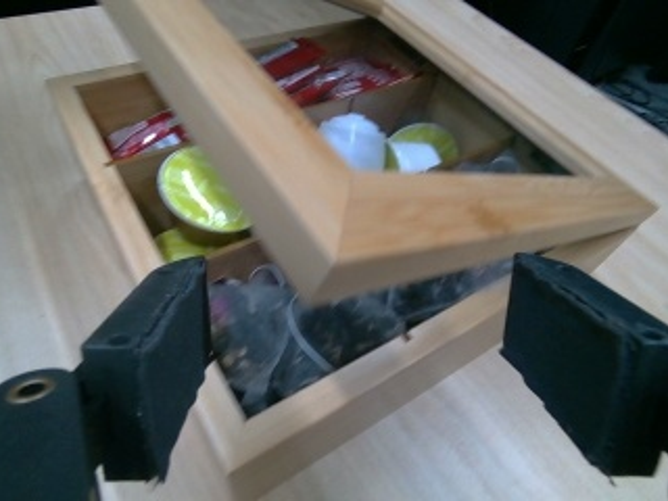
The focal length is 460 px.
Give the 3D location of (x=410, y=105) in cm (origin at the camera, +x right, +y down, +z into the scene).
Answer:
(4.9, -9.5, 29.8)

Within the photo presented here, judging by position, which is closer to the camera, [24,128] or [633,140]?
[24,128]

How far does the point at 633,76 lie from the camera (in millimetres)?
1908

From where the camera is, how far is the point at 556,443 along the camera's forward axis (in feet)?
0.771

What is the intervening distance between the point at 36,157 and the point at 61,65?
11.5cm

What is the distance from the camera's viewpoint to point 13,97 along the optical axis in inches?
13.25

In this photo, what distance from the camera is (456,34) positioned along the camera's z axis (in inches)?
19.65

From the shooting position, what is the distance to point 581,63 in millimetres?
1575

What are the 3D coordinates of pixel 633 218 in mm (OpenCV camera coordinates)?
(143, -15, 221)

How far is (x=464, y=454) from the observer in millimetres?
225

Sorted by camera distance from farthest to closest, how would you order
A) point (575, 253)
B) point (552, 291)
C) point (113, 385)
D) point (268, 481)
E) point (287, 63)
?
point (287, 63) → point (575, 253) → point (268, 481) → point (552, 291) → point (113, 385)

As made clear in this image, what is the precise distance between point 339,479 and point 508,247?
0.131 m

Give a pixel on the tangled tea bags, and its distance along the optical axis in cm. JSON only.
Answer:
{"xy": [316, 322], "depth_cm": 18.6}

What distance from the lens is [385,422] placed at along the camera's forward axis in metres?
0.228

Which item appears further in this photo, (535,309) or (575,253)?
(575,253)

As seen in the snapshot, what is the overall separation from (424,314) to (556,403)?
11.3 centimetres

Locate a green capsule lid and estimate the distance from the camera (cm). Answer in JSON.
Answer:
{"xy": [199, 193], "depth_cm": 20.8}

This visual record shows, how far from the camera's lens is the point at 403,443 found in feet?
0.731

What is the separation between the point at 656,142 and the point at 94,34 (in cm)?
52.3
